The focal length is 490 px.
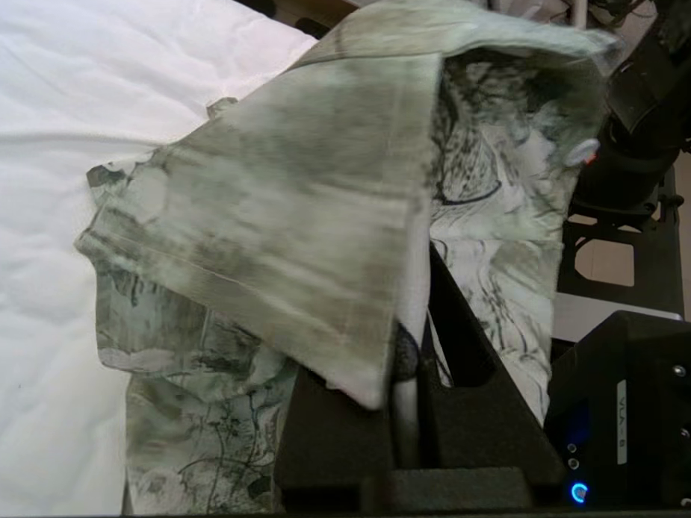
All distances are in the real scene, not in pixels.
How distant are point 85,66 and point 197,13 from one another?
0.459ft

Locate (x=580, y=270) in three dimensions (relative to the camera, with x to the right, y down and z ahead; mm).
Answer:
(254, 13, 527)

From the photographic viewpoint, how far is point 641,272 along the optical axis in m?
0.519

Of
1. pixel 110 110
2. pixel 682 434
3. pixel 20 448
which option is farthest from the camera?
pixel 110 110

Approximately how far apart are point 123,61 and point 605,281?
0.553 meters

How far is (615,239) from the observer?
1.777ft

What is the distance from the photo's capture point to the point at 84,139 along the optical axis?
45.5cm

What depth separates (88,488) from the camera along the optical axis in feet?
1.208

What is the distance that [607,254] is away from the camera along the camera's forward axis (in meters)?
0.535

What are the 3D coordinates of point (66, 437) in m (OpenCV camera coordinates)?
(-0.222, 0.142, 0.376)

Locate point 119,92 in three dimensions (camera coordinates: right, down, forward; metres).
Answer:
(-0.227, -0.167, 0.480)

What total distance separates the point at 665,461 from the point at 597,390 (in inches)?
2.36

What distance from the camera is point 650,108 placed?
42.2 centimetres

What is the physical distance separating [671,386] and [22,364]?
0.444 m

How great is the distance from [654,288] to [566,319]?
106 mm

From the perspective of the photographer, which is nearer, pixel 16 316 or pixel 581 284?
pixel 16 316

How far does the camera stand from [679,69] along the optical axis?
0.388 meters

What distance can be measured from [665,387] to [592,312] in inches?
11.68

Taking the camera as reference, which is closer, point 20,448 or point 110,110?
point 20,448

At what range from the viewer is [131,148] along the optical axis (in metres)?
0.472

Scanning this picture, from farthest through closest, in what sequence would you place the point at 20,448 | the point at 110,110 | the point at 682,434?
the point at 110,110 → the point at 20,448 → the point at 682,434

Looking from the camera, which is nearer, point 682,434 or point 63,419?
point 682,434

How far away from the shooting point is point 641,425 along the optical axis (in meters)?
0.227
